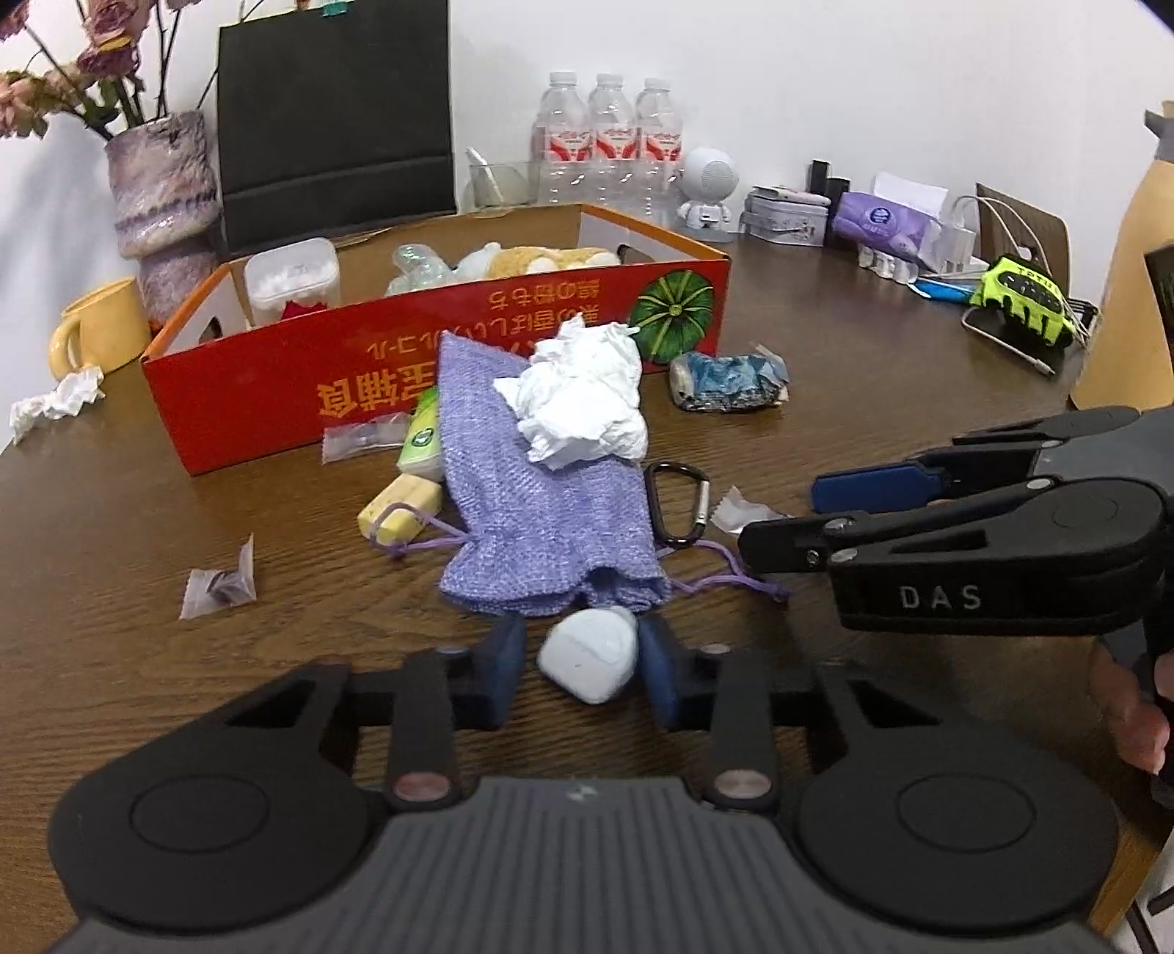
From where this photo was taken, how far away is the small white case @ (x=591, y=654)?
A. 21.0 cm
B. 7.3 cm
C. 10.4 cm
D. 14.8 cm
D
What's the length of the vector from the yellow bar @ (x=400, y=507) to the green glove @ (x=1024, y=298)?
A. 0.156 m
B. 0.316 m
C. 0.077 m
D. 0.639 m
D
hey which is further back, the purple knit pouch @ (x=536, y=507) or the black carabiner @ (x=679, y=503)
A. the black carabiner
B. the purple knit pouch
A
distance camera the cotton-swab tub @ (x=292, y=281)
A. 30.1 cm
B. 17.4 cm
A
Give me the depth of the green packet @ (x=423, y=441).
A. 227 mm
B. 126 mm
A
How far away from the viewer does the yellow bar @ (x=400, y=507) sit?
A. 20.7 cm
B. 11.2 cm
A
